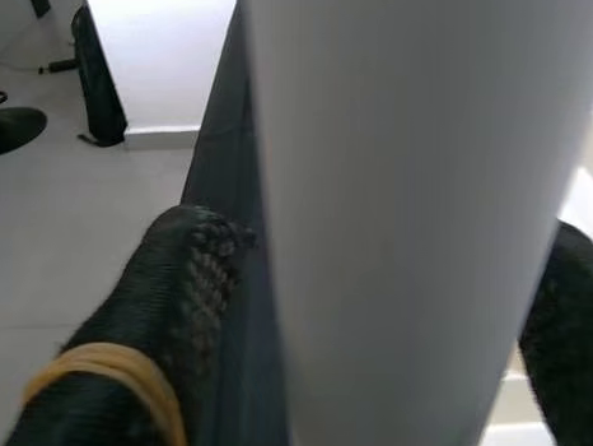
From the viewpoint of this photo, the point at (227,282) is 82 mm away.
Seen from the camera, the point at (489,358) lies at a depth of 71 mm.
Along the depth axis, the point at (192,187) lies beyond the point at (423,265) by 317 mm.
The camera's distance to the leg seen at (416,205) comes out to 56 mm.
The camera's distance to the point at (331,316) comes out to 65 mm.
The segment joining the leg seen at (416,205) and the point at (192,187) has a length of 331 mm.
